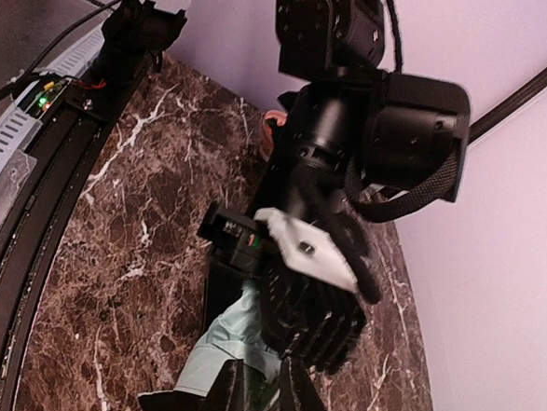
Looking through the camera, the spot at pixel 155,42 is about 33.8cm away.
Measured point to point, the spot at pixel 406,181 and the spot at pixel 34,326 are 30.4cm apart.
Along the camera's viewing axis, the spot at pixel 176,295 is 31.5cm out.
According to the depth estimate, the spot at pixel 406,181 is 18.3cm from the camera.
